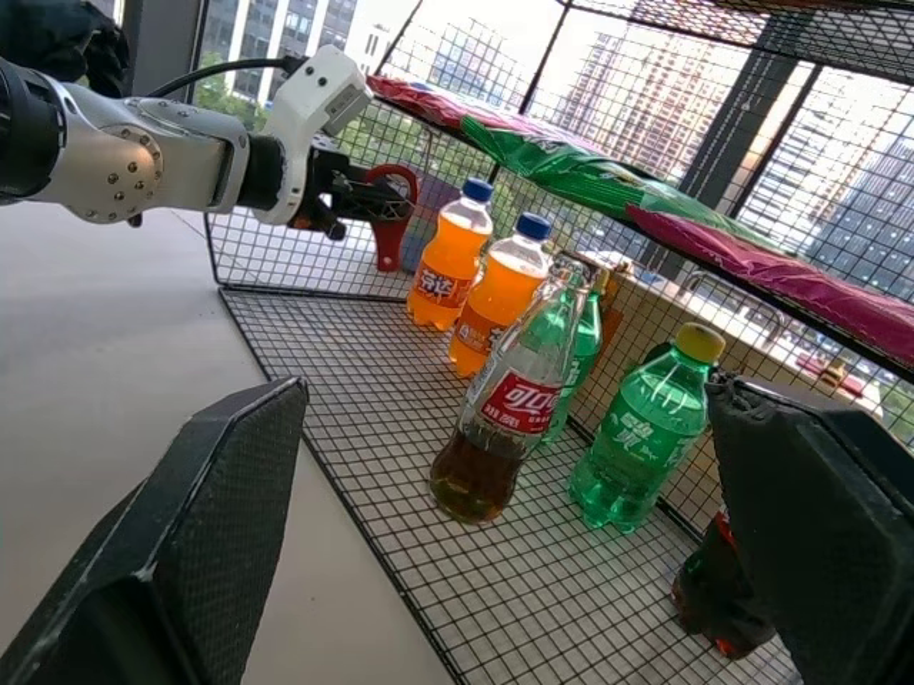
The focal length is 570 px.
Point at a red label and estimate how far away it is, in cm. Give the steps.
Pixel: (521, 406)
Opposite edges: (494, 392), (551, 414)
Size in the image = √((551 − 494)² + (414 − 392)²) = 61 px
Real size ≈ 3.8 cm
Distance from the camera = focal length × real size / size in the image = 570 × 3.8 / 61 = 35.5 cm
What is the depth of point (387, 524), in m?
0.331
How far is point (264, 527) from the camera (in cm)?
8.3
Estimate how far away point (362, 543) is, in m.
0.312
